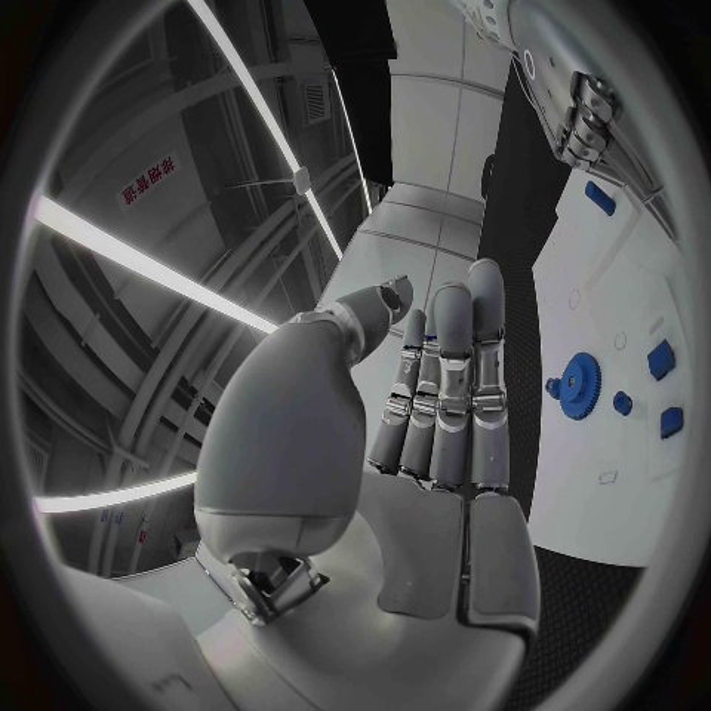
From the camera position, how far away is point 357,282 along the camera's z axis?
1.546 metres

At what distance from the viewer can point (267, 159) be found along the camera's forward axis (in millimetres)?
1988

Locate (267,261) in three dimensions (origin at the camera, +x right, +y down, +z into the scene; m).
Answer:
(-1.129, -0.933, 2.231)

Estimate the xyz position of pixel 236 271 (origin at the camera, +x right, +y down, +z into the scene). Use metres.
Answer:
(-1.284, -0.703, 1.806)

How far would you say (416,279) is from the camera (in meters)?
1.464

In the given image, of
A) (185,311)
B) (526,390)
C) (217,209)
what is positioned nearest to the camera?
(526,390)

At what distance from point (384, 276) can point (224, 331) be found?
1.742 meters

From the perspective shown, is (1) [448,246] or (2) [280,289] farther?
(2) [280,289]

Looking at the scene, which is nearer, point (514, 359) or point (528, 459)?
point (528, 459)

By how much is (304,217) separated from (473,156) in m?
2.046

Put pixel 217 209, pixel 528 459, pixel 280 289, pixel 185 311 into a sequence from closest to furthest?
pixel 528 459, pixel 185 311, pixel 217 209, pixel 280 289

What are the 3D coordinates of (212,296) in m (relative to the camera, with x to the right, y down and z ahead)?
(-1.004, -0.320, 1.138)

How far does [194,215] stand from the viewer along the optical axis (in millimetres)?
1275

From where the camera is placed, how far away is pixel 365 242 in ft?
6.001

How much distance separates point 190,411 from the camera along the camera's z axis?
1507 millimetres

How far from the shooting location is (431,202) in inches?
81.13

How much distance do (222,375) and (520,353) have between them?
2.634 metres

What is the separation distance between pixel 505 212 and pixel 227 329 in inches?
95.61

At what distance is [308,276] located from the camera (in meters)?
2.770

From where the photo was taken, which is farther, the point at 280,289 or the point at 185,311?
the point at 280,289

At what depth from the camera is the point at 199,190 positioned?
4.048ft

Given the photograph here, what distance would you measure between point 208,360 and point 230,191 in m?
1.575

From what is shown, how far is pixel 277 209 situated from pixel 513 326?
263.1 cm
